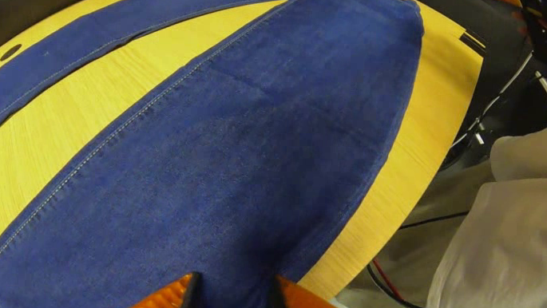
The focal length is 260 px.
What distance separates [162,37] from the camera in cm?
24.7

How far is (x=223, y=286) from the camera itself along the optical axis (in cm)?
12.7

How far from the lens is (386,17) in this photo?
344 millimetres

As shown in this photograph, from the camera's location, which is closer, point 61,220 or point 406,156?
point 61,220

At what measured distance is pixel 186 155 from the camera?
0.554 feet

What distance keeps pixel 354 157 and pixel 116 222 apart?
17.5 centimetres

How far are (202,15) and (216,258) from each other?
318mm

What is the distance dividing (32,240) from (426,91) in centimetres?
40.3

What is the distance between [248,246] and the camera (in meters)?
0.142

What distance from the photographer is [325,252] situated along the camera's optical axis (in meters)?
0.146

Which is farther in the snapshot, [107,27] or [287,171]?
[107,27]

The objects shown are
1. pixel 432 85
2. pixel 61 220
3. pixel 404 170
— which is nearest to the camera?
pixel 61 220

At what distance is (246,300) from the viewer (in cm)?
12.4

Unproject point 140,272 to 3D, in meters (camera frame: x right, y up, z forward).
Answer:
(-0.078, -0.080, 0.122)

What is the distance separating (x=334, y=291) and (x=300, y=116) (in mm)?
145

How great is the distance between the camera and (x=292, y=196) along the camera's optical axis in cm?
16.3

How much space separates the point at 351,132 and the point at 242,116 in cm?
8.7

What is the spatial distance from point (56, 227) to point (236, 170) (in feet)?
0.464

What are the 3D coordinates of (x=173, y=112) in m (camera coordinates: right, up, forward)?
(-0.077, 0.038, 0.187)

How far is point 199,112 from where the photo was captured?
0.190m

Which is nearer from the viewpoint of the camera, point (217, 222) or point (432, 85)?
point (217, 222)

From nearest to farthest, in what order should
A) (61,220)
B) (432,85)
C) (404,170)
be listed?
(61,220) → (404,170) → (432,85)

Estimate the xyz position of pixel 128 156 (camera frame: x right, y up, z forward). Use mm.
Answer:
(-104, 0, 162)
